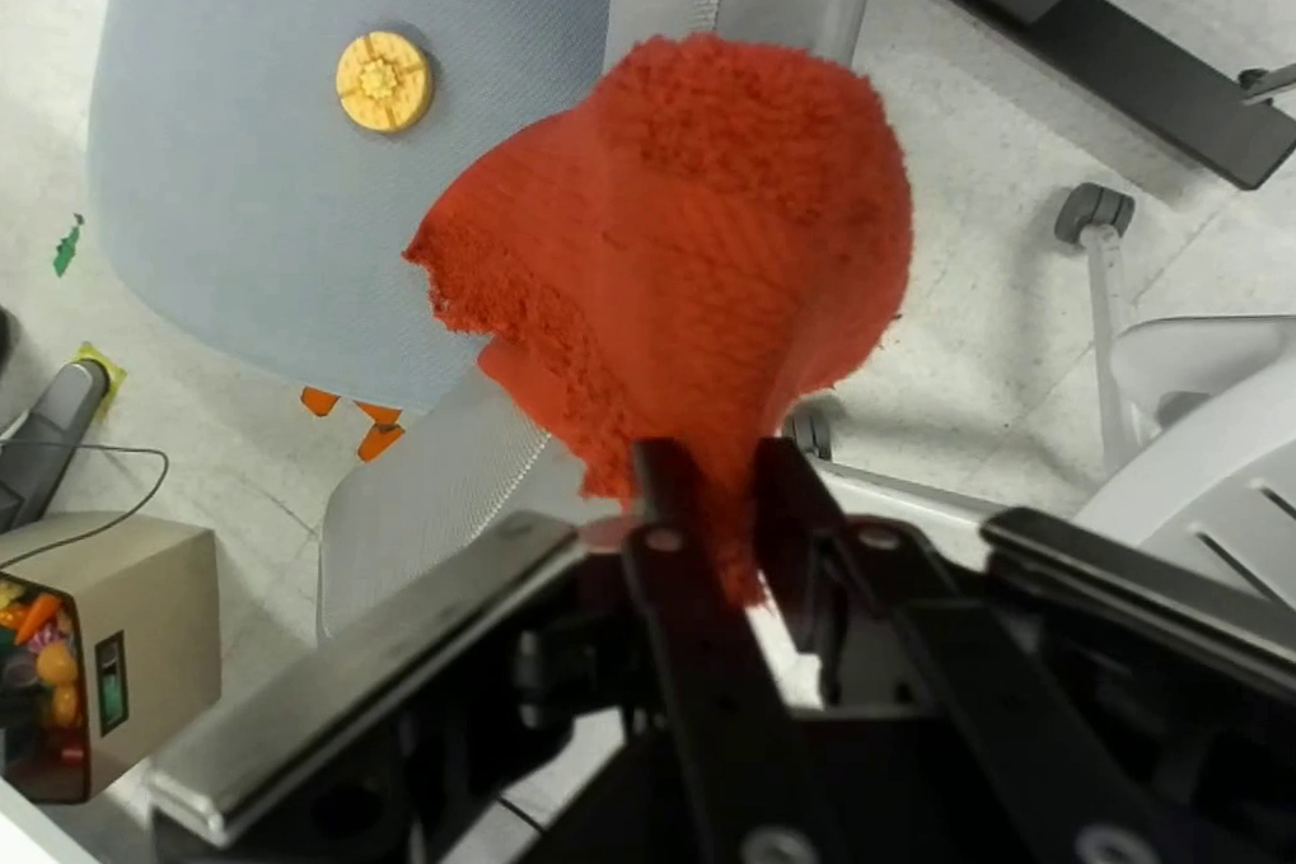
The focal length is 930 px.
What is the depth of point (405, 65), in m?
0.70
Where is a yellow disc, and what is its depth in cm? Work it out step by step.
Position in the image: (384, 73)
Edges: (384, 32), (384, 131)
Size in the image = 131 - 32 = 99 px
Physical size: about 7.2 cm
Depth = focal length * physical size / size in the image = 930 * 7.2 / 99 = 67.6 cm
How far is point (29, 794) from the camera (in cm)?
119.6
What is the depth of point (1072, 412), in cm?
107.0
